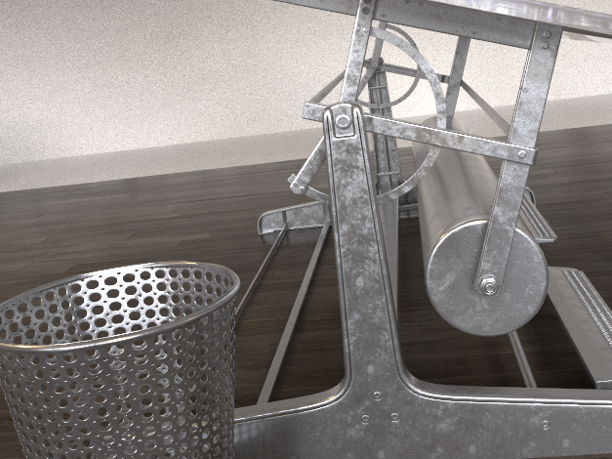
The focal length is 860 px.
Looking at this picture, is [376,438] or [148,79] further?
[148,79]

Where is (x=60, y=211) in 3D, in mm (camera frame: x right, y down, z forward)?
(-1196, -88, 4191)

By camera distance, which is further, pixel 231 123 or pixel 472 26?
pixel 231 123

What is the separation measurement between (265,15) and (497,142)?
5.14m

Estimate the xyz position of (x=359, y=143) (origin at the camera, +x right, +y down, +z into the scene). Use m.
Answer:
(0.08, -0.13, 1.30)

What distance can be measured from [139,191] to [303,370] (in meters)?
2.80

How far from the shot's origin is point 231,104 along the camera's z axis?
21.0 ft

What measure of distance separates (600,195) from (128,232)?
5.90 ft

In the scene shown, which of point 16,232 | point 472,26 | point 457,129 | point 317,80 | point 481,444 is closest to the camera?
point 472,26

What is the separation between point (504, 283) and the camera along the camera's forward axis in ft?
4.68

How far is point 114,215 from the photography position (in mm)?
3891

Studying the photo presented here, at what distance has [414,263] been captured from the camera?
2.53 meters

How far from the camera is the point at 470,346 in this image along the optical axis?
1.87 meters

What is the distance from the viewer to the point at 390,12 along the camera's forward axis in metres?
1.32

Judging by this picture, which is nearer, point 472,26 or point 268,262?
point 472,26

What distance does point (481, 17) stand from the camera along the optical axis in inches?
51.4

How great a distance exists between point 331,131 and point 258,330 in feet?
3.04

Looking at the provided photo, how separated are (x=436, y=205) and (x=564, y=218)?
1.31 m

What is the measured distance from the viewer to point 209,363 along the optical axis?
1127mm

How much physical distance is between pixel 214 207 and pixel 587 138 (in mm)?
1906

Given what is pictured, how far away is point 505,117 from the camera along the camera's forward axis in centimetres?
554

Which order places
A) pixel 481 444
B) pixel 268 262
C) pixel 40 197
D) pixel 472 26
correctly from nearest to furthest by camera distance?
pixel 472 26, pixel 481 444, pixel 268 262, pixel 40 197

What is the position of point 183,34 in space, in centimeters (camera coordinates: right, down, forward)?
(-91, -145, 632)
